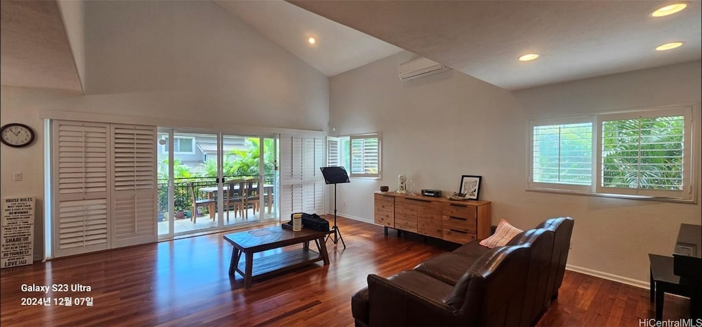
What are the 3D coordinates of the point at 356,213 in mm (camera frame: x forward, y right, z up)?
(6234, 109, -1058)

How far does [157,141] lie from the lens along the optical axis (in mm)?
4590

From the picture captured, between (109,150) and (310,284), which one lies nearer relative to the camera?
(310,284)

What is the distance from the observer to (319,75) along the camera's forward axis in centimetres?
663

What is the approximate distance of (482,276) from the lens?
1.46 m

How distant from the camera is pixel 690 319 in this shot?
3.86ft

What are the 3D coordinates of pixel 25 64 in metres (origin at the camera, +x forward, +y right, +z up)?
(1.08, -1.19, 0.36)

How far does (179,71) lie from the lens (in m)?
4.79

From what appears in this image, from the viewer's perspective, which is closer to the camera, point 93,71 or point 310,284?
point 310,284

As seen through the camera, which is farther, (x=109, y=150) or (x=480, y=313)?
(x=109, y=150)

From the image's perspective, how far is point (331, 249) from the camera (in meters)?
4.27

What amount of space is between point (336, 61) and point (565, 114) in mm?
4102

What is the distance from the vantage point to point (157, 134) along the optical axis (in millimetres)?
4582

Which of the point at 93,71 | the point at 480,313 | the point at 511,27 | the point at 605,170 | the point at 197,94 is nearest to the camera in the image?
the point at 480,313

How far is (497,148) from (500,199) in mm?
702

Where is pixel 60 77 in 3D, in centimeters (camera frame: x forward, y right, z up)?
(301, -296, 87)

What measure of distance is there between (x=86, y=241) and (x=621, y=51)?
6376mm

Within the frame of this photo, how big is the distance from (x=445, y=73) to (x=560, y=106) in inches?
66.6

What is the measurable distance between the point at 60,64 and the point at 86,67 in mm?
1804

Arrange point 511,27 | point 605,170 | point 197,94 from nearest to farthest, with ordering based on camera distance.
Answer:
1. point 511,27
2. point 605,170
3. point 197,94

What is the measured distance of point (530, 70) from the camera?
119 inches

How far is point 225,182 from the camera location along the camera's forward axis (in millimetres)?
5273

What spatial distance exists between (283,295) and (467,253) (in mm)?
1851
